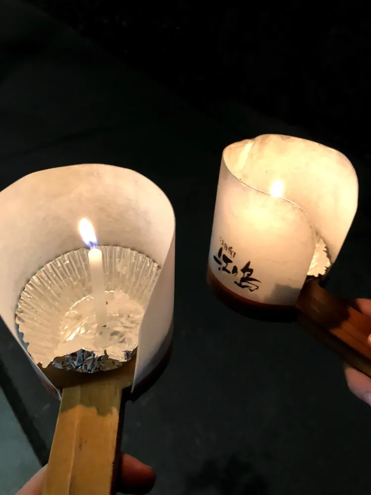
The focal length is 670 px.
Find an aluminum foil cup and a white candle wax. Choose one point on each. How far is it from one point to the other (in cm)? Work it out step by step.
Aluminum foil cup: pixel (74, 312), depth: about 37.6 cm
White candle wax: pixel (98, 285), depth: about 33.8 cm
Gap across the image: about 2.6 cm
Depth gap = 37.6 - 33.8 = 3.8 cm
Distance = sqrt(gap across the image^2 + depth gap^2) = sqrt(2.6^2 + 3.8^2) = 4.6 cm
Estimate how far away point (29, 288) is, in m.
0.37
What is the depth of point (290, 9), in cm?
47.1
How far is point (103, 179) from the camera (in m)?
0.34
